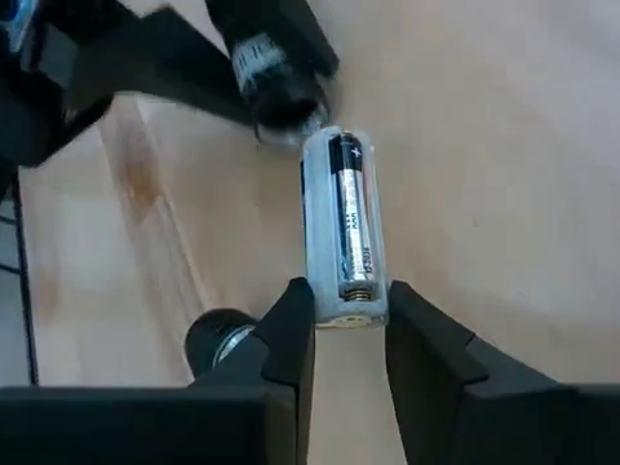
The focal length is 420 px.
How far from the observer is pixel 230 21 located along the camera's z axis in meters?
0.142

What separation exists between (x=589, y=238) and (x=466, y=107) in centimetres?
5.1

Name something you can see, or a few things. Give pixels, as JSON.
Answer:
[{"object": "clear battery cartridge", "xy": [346, 233]}]

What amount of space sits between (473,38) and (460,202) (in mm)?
51

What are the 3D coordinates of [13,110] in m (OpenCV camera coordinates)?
(-0.113, -0.047, 0.162)

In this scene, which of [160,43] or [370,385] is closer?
[370,385]

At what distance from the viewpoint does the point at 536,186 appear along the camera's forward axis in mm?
107

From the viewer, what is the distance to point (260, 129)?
15.7cm

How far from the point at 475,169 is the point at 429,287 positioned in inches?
1.42

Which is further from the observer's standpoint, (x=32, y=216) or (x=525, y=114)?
(x=32, y=216)

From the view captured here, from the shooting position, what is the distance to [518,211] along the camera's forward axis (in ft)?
0.356

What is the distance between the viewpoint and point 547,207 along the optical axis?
0.341 feet

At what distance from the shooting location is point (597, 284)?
0.307 feet

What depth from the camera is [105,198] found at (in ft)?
0.917

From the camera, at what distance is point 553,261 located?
101mm

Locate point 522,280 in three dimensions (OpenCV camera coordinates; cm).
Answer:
(5.4, 1.2, 10.5)

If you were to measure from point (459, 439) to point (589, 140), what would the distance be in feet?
0.260

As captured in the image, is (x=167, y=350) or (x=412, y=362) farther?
(x=167, y=350)
